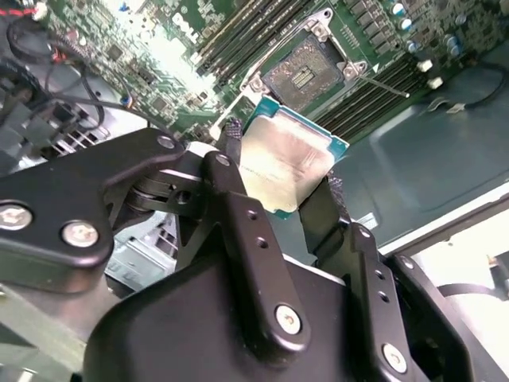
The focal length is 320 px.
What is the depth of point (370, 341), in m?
0.069
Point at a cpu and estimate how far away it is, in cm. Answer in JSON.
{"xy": [290, 162], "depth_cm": 14.4}
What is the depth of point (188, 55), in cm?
28.6
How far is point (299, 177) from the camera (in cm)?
14.8
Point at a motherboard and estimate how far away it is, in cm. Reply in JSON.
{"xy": [151, 63], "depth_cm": 29.0}
